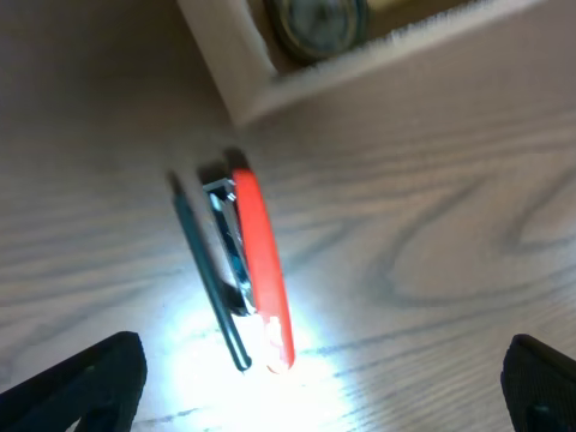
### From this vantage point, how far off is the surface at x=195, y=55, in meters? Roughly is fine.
The camera is 0.19 meters from the surface at x=195, y=55.

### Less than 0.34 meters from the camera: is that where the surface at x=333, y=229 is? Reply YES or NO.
YES

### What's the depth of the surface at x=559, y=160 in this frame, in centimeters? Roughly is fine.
It's 24 centimeters away.

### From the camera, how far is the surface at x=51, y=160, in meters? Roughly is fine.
Its depth is about 0.18 meters.

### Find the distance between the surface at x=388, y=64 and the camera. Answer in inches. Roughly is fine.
Depth: 8 inches.

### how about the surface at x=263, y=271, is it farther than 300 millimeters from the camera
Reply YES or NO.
NO

